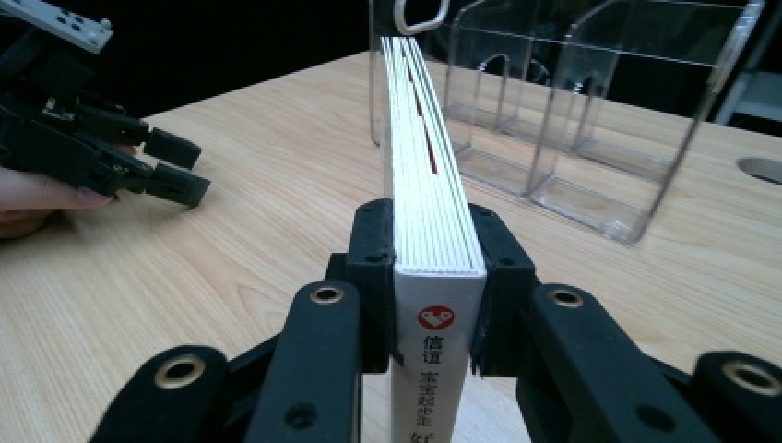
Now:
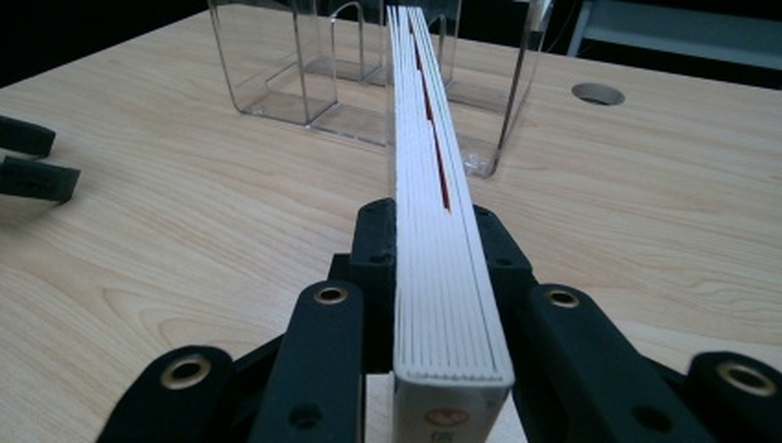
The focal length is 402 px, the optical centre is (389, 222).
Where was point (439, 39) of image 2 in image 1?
[587, 99]
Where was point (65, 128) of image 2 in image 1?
[229, 141]
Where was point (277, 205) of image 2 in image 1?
hidden
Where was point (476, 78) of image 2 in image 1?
[618, 139]
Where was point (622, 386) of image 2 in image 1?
on the gripper
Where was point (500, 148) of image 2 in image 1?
[651, 216]
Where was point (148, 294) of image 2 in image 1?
[276, 298]
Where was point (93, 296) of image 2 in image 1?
[230, 289]
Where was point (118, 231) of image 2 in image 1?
[258, 235]
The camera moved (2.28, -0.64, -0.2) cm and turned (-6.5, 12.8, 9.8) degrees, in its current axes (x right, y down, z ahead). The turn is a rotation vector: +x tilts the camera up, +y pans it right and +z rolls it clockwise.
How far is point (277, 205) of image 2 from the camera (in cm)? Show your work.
In image 1: hidden, so can't triangulate
Depth ≈ 27.5 cm
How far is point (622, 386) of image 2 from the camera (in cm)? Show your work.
In image 1: it moves with the camera, so can't triangulate
Depth ≈ 5.3 cm
